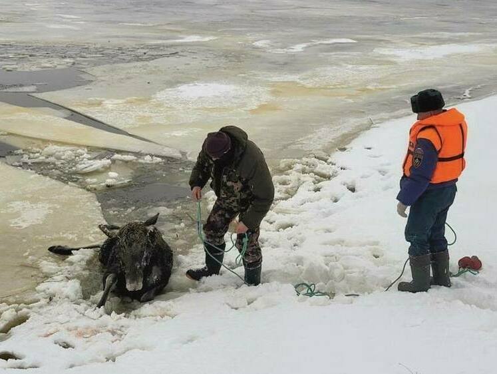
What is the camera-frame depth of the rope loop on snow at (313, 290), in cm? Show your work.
Edge pixels: (294, 289), (333, 294)
Real size across the view ≈ 33.3 cm
Size in the image = √((333 - 294)² + (294 - 289)²) = 39 px
Focal length ≈ 500 px
Depth = focal length · real size / size in the image = 500 · 33.3 / 39 = 426.9 cm
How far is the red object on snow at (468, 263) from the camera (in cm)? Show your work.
Edge pixels: (458, 260), (482, 264)
Real size across the view ≈ 20.8 cm
Size in the image = √((482 - 458)² + (264 - 260)²) = 24 px
Depth = focal length · real size / size in the image = 500 · 20.8 / 24 = 433.3 cm
